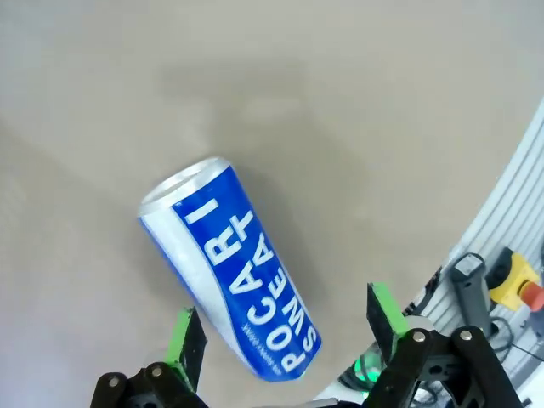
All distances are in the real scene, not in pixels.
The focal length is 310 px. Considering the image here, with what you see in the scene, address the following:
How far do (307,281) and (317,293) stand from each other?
1.4 centimetres

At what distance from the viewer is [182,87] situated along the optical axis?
161 millimetres

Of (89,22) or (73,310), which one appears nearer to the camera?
(89,22)

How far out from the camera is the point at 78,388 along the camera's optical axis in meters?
0.23

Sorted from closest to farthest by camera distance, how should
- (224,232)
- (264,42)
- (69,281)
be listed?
1. (224,232)
2. (264,42)
3. (69,281)

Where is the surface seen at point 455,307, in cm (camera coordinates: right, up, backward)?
(28.1, -13.8, -41.9)

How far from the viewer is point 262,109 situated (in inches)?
6.76

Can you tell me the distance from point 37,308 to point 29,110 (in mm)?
157

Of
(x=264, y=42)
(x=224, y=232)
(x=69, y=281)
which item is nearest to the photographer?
(x=224, y=232)

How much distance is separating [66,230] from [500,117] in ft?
1.11

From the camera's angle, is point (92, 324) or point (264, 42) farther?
point (92, 324)

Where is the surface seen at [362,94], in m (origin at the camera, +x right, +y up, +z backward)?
(0.053, 0.078, -0.176)

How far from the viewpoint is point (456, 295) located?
400 mm

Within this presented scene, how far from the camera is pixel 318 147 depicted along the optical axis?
0.18 metres

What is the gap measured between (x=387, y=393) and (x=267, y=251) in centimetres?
9.5

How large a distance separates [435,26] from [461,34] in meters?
0.03

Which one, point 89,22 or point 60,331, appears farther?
point 60,331

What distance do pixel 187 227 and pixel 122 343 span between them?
0.517ft

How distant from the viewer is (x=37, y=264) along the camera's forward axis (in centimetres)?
18.1

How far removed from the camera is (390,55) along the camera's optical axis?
0.17m

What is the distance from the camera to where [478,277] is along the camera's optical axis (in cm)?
35.9

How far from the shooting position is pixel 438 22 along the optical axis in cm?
16.3

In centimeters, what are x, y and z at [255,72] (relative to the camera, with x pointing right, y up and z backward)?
(-1.3, 8.5, -16.4)
